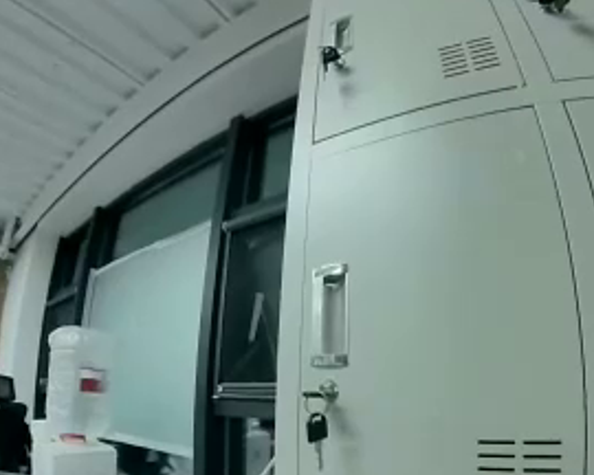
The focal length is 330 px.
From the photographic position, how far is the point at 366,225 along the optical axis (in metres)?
0.34

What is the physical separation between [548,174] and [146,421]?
6.739ft

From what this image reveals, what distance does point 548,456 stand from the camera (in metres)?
0.16

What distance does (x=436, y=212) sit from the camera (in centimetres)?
30.4

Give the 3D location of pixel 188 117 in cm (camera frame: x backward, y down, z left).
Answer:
(-205.3, -73.9, 65.7)

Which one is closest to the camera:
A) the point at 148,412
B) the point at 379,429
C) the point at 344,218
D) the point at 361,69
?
the point at 379,429

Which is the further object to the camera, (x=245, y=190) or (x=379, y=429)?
(x=245, y=190)

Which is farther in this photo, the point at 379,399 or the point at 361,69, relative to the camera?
the point at 361,69

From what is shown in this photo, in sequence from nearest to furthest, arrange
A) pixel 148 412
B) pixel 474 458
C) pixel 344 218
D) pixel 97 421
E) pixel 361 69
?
pixel 474 458 → pixel 344 218 → pixel 361 69 → pixel 97 421 → pixel 148 412

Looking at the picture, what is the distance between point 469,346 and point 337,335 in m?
0.12

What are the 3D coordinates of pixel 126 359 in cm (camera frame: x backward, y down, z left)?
(-194.7, 72.4, 111.5)

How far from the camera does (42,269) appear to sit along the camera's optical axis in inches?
124.09

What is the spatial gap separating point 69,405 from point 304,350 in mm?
1327

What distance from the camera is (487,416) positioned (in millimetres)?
203

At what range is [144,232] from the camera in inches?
99.03

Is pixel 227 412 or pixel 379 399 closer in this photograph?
pixel 379 399

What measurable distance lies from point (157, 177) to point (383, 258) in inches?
99.56

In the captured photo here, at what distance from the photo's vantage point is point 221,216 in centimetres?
167.7

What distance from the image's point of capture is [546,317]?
8.29 inches

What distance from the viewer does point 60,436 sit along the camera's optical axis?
1.06 metres

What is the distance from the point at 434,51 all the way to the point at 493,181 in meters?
0.22

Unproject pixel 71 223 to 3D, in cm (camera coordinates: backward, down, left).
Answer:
(-316.2, -24.1, 225.5)

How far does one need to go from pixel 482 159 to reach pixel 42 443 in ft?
5.49
